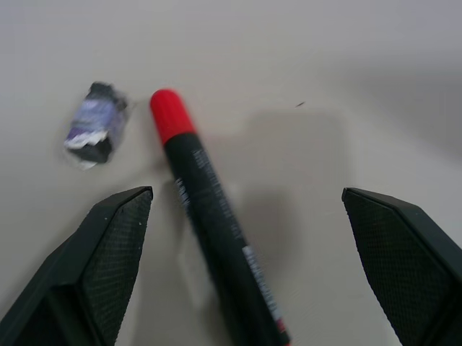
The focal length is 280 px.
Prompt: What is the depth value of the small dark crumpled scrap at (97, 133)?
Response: 11.7 cm.

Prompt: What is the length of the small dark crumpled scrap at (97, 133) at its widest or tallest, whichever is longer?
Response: 3.7 cm.

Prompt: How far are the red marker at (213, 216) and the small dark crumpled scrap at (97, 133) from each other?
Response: 6.0 cm.

